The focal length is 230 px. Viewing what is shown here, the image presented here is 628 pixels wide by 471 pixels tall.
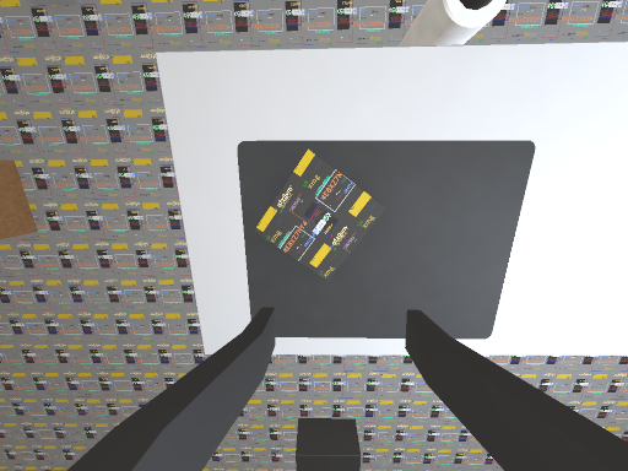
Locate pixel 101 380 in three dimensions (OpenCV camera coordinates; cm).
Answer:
(-139.1, 95.0, 150.5)

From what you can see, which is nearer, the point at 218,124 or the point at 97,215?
the point at 218,124

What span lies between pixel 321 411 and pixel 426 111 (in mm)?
1819

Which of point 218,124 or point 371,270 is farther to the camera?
point 371,270

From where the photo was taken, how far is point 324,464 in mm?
1370

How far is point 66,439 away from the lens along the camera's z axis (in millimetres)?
1649

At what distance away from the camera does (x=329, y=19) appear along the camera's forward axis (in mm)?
978

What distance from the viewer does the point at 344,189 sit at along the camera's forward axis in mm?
372

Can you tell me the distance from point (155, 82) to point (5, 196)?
3.030 feet

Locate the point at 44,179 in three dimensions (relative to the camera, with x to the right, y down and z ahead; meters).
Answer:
(-1.370, -0.284, 1.172)

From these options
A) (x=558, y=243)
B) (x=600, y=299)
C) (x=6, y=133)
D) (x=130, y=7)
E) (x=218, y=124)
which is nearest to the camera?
(x=218, y=124)

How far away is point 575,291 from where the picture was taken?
43.7 centimetres

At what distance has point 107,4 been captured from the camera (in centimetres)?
97.6

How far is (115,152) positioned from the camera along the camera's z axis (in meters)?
1.132

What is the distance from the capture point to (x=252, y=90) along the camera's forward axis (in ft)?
1.170

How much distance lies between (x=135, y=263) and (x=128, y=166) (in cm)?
52.2

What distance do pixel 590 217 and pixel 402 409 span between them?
163.8 centimetres
